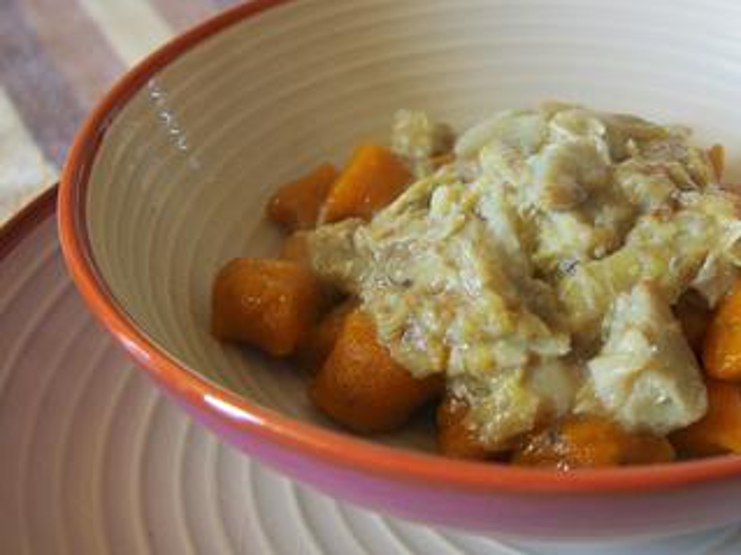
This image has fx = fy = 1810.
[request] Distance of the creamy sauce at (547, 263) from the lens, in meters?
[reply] 0.344 m
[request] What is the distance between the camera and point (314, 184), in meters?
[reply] 0.388 m
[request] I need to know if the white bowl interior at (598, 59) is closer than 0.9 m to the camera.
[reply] yes
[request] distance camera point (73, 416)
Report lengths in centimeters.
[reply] 33.8 cm
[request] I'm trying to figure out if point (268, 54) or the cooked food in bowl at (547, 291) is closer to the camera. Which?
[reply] the cooked food in bowl at (547, 291)
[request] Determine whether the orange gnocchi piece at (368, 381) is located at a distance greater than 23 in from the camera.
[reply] no
